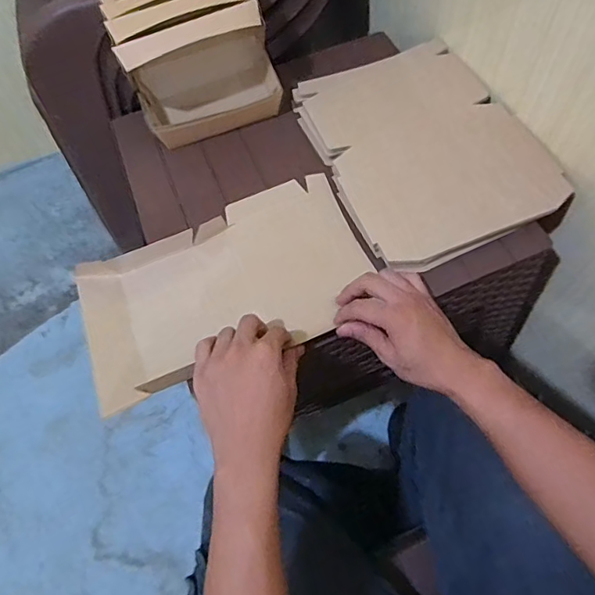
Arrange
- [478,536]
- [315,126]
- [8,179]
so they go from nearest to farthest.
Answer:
[478,536] → [315,126] → [8,179]

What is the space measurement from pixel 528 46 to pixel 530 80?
3.9cm

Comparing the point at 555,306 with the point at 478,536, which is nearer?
the point at 478,536

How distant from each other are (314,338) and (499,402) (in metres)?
0.20

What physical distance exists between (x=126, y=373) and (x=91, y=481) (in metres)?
0.66

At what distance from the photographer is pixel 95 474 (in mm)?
1084

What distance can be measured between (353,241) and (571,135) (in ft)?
0.92

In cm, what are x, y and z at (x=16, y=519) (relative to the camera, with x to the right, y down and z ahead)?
(-54.9, 42.5, 106.1)

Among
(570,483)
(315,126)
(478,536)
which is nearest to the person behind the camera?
(570,483)

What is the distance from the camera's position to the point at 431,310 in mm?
508

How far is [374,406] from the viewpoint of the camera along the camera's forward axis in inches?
44.30

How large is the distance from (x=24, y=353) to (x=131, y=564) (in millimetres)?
531

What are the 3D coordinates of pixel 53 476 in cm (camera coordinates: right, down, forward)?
(-49.0, 35.1, 108.0)

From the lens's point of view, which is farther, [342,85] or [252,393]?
[342,85]

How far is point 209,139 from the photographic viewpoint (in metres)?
0.69

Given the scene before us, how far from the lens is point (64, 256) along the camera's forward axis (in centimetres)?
134.0

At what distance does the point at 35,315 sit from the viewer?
1.28 metres

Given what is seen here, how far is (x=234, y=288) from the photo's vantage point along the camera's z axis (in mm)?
597

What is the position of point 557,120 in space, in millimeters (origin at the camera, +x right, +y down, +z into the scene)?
(310, -213, 573)

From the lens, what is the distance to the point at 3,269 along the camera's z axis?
1.32 meters

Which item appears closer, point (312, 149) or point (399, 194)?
point (399, 194)

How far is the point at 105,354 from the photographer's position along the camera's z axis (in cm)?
54.7

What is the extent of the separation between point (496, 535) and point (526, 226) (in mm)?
338
